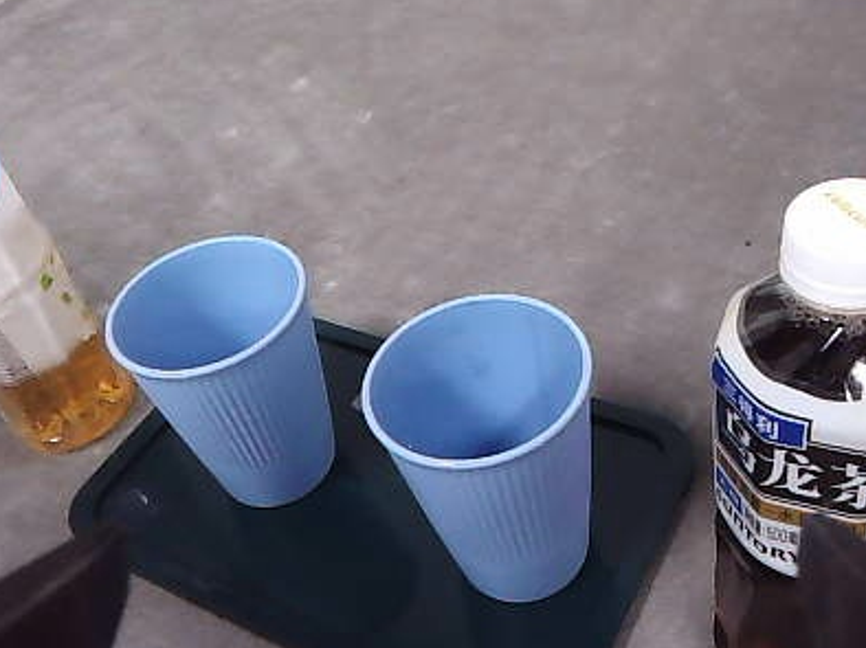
Operator: How far does the arm still need to advance before the fingertips are even with the dark bottle located at (x=834, y=451)?
Robot: 10.5 centimeters.
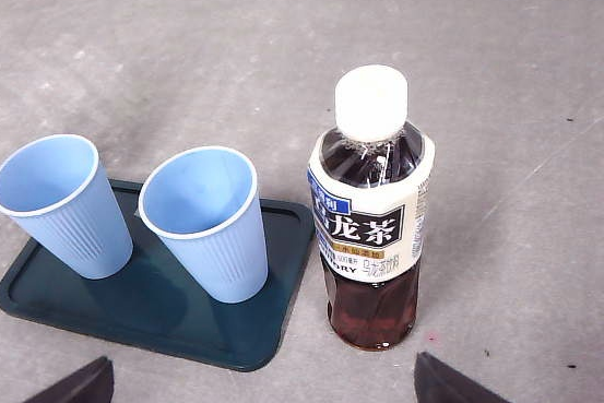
Operator: How far does the arm still need to advance before the fingertips are even with the tray located at (x=157, y=309)?
Robot: 26.1 centimeters.
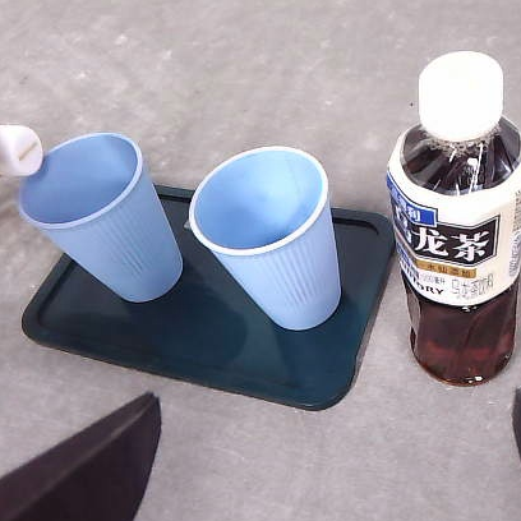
Operator: How far does the arm still need to advance before the fingertips are even with the tray located at (x=192, y=344)?
Robot: 25.9 centimeters.
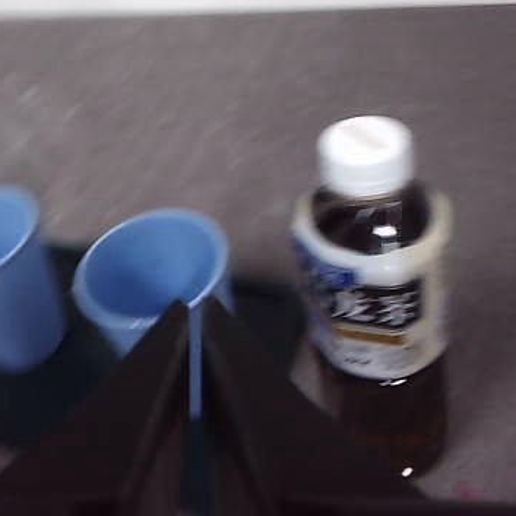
Operator: How far does the arm still need to advance before the fingertips are even with the tea bottle located at (x=373, y=282)?
Robot: 10.5 centimeters.
